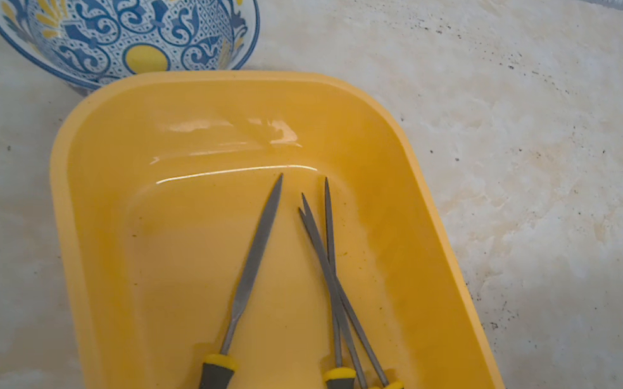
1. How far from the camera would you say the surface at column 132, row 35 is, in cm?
29 centimeters
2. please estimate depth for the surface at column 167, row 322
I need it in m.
0.22 meters
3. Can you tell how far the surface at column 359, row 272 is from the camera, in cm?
26 centimeters
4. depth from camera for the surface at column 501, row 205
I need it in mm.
328 millimeters
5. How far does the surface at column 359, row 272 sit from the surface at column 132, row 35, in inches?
7 inches
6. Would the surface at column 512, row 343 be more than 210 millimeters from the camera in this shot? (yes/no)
yes
